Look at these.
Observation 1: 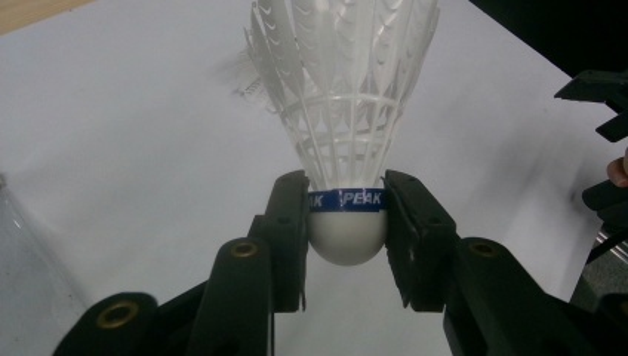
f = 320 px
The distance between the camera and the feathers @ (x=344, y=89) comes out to 3 in.
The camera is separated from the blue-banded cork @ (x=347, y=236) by 4 in.
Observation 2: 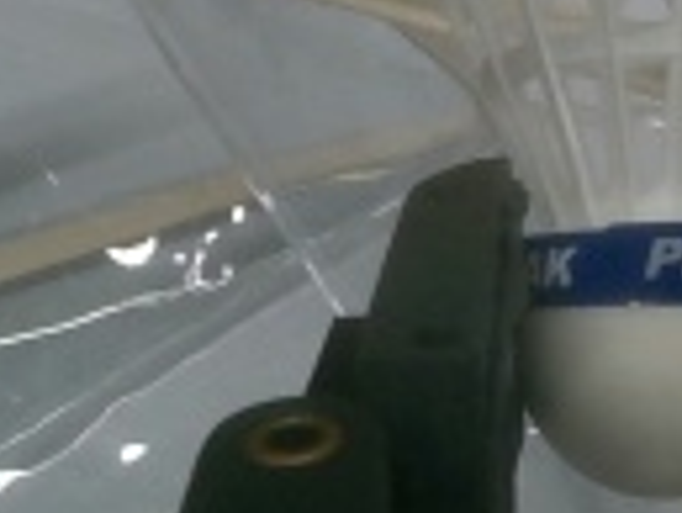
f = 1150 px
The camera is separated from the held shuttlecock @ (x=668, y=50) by 3 in.
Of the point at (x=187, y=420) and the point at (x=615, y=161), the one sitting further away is the point at (x=187, y=420).
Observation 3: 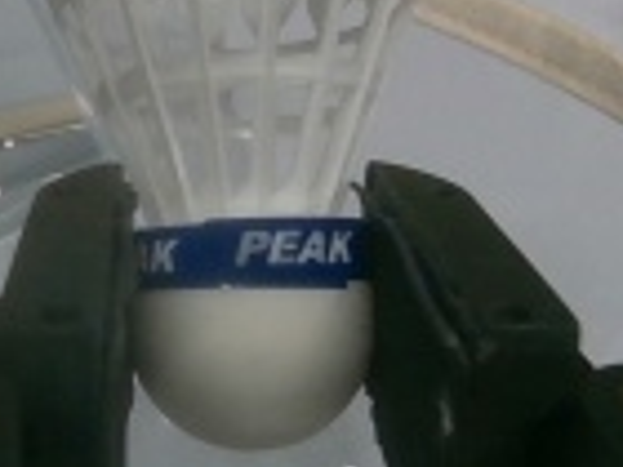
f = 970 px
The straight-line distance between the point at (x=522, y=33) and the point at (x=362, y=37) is 4 in.
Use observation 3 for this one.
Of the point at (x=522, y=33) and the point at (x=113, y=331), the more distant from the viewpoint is the point at (x=522, y=33).
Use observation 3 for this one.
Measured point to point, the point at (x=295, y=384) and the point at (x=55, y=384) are 1 in apart.
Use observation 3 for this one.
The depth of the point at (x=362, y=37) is 4 in.
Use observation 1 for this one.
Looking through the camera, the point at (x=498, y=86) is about 15 in away.
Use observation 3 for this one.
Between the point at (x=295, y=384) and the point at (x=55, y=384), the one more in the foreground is the point at (x=55, y=384).
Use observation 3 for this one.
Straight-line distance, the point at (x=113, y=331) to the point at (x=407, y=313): 1 in.
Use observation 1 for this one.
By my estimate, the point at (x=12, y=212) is 9 in from the camera.
